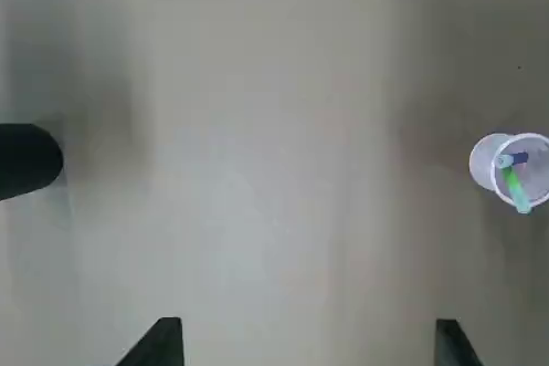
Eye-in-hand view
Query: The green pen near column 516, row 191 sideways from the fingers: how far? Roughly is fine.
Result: 23 cm to the right.
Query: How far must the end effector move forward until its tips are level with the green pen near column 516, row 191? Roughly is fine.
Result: 38 cm.
